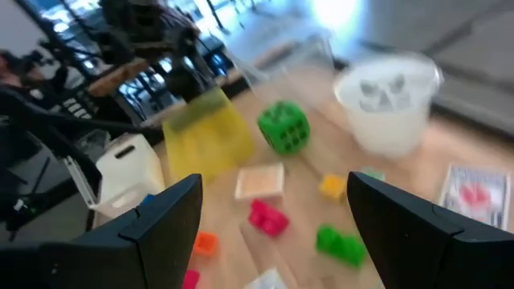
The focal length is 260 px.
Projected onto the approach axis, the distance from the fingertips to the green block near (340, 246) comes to 17.6 cm.
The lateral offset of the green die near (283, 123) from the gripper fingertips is 3.9 cm to the right.
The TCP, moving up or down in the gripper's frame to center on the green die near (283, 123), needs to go 8.2 cm down.
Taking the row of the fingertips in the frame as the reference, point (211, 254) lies below it.
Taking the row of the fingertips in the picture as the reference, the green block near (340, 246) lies below it.
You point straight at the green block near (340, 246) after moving 9.9 cm to the right and 19.0 cm down.
